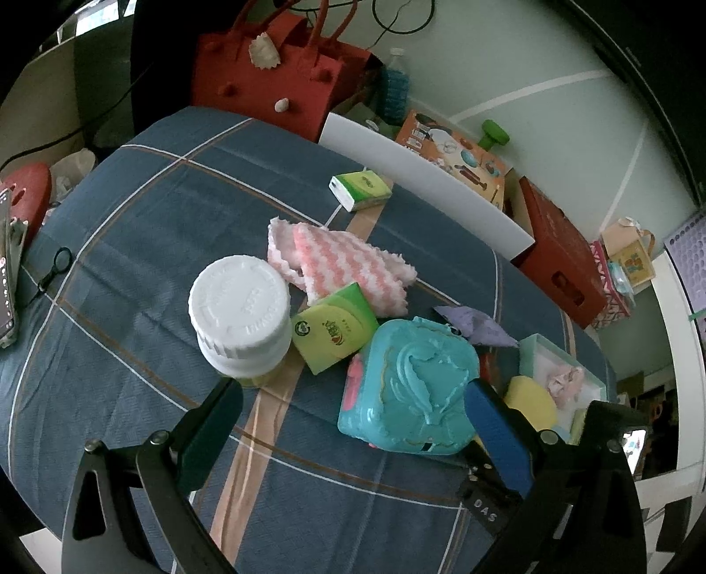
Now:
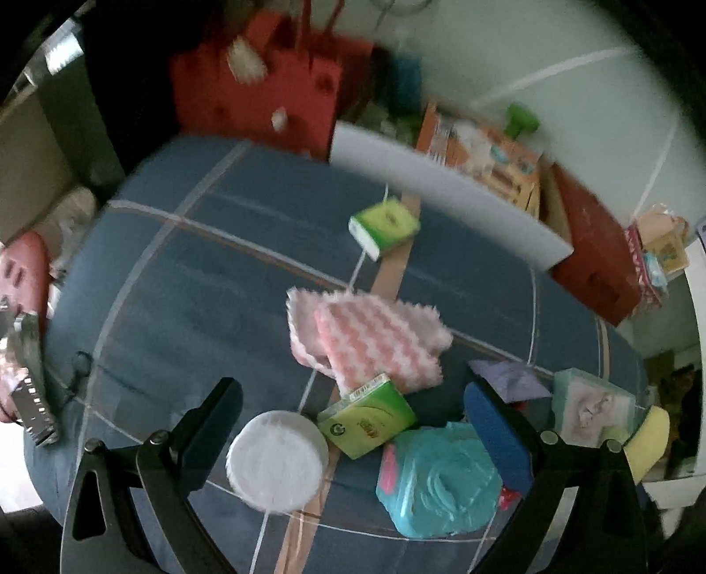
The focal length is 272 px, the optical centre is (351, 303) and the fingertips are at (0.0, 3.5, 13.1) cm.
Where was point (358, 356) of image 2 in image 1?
[328, 265]
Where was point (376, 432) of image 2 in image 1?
[341, 338]
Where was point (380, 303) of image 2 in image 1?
[351, 236]
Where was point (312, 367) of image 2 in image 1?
[284, 272]
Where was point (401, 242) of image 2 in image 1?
[374, 200]
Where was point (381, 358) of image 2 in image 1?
[349, 270]
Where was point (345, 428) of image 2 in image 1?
[310, 328]
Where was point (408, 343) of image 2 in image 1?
[375, 264]
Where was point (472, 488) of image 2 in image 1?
[447, 385]
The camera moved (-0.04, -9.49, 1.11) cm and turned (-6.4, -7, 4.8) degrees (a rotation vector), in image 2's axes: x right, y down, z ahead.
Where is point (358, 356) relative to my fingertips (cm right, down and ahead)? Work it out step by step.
Match in image 1: (328, 265)
Lens distortion: small
With the camera's turn undone = (328, 265) rotated by (6.4, 7, -4.8) degrees = (357, 234)
Disparity in y = 234 - 356 = -122 px
Pixels from centre = 234 - 303 = -69 px
Depth = (focal length × move down - pixels from centre × move ahead) / disparity = (272 × (-9.49) - (-69) × 1.11) / (-122) = (-2581.28 - (-76.59)) / (-122) = -2504.69 / (-122) = 20.5 cm
Right of the camera = (x - centre x) × depth / focal length = (358 - 351) × 20.5 / 272 = 0.5 cm
Down from the camera = (y - centre y) × depth / focal length = (356 - 303) × 20.5 / 272 = 4.0 cm
Offset = (right, down, depth) - fingertips = (0.5, 4.0, 20.5) - (0.0, 3.5, 13.1) = (0.5, 0.5, 7.4) cm
Would closing now pinch that exact spot? no
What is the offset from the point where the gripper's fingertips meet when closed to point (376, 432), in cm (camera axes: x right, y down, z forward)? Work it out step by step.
Match in image 1: (341, 338)
Lens distortion: too large to triangulate
Depth ≈ 19.0 cm
Right of the camera ≈ 1.9 cm
Down from the camera ≈ 9.8 cm
Offset = (right, down, depth) - fingertips = (1.9, 9.8, 19.0) - (0.0, 3.5, 13.1) = (1.9, 6.3, 5.9) cm
Would closing now pinch that exact spot? no
